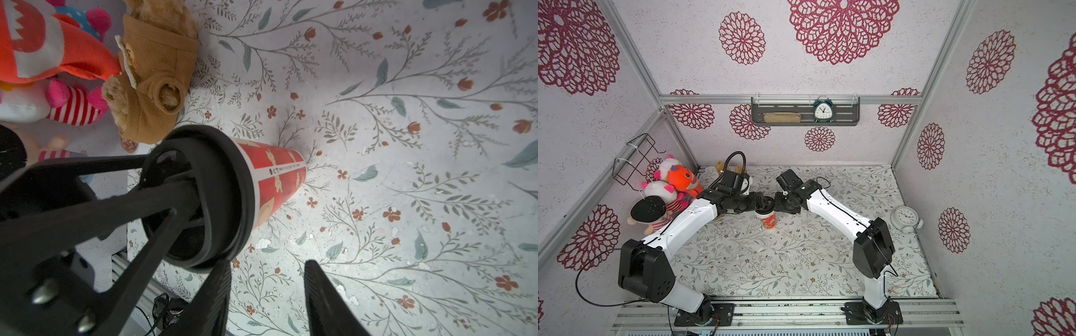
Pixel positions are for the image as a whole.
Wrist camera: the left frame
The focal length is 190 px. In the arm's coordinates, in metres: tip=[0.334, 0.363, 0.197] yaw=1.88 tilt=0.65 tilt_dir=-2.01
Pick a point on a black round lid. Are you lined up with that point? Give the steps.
Black round lid: pixel (224, 181)
Where the gripper would land if lowered vertically: (333, 201)
Error right in the picture ≈ -0.029 m
Error up in the picture ≈ 0.042 m
Picture right, in the arm's axes = (cos(yaw), sin(yaw)) = (cos(1.88), sin(1.88)) = (-0.304, 0.953)
Picture up, in the arm's axes = (-sin(yaw), cos(yaw)) = (-0.953, -0.304)
Move = error right × picture right + error up × picture up = -0.029 × (-0.304, 0.953) + 0.042 × (-0.953, -0.304) = (-0.031, -0.040) m
New position = tip + move = (0.334, 0.363) + (-0.031, -0.040) = (0.303, 0.323) m
Distance to move = √((-0.031)² + (-0.040)²) = 0.051 m
Lined up (within 0.02 m)? 0.051 ≥ 0.02, so no
